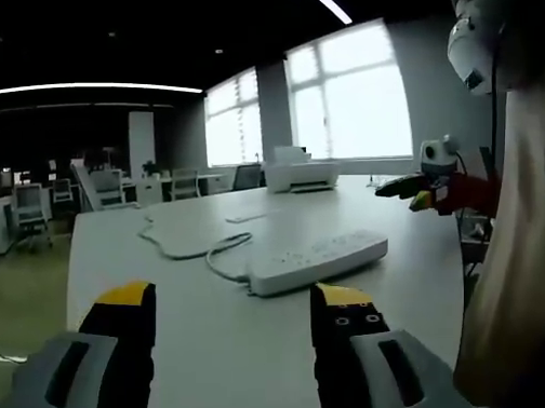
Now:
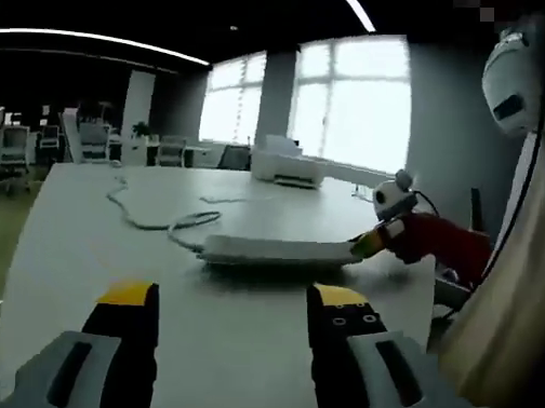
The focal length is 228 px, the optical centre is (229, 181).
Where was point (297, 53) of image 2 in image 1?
[285, 61]
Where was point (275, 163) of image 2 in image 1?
[288, 173]
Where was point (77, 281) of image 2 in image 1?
hidden
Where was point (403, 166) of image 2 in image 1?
[410, 144]
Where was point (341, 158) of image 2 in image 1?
[349, 154]
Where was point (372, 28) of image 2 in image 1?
[349, 20]
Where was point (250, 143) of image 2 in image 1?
[259, 159]
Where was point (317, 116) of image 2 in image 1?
[317, 118]
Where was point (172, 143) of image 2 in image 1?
[184, 175]
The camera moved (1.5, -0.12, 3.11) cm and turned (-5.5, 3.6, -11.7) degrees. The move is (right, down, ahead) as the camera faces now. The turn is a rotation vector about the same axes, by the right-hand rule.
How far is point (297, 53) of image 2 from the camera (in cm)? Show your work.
Same point in image 1: (285, 61)
Lens distortion: too large to triangulate
Estimated depth: about 296.7 cm
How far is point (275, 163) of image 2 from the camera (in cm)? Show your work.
Same point in image 1: (288, 173)
Lens distortion: small
With the camera's turn undone = (288, 173) rotated by (5.5, -3.6, 11.7) degrees = (276, 162)
Parallax in x = 276 - 275 = 1 px, too small to triangulate
Estimated depth: about 123.5 cm
